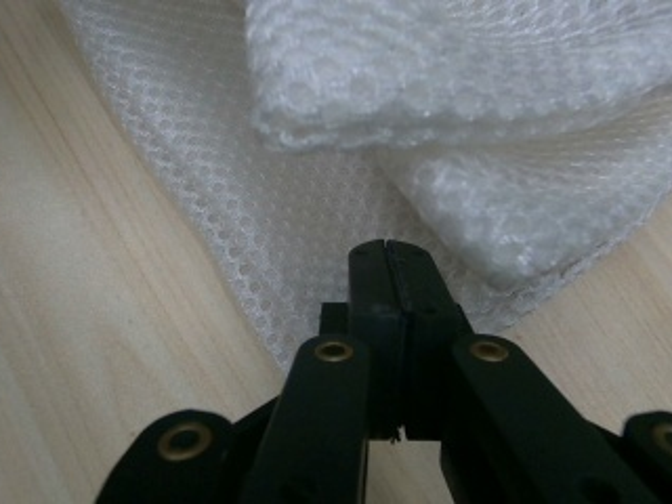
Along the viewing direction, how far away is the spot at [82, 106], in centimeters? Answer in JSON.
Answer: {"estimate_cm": 12}
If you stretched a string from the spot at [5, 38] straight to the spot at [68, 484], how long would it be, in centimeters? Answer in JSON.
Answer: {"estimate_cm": 12}
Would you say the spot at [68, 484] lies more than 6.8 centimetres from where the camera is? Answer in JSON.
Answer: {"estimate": true}
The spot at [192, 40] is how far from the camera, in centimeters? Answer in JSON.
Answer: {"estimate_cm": 11}
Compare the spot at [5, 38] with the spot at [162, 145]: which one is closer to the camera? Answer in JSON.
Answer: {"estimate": "spot at [162, 145]"}
